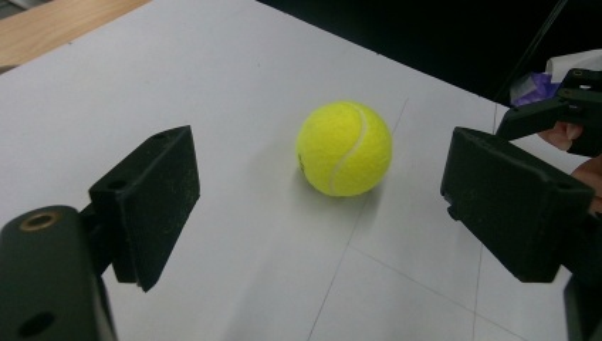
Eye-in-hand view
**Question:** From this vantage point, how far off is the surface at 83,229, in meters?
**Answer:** I'd say 0.066 m.

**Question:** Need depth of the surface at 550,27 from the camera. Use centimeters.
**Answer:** Close to 67.6 cm.

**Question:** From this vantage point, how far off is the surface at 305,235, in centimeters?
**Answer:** It's 21.1 cm away.

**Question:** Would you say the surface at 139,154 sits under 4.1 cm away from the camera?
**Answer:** no

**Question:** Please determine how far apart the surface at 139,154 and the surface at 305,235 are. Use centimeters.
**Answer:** Somewhere around 14.3 cm.

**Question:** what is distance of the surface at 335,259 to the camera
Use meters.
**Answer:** 0.204 m.

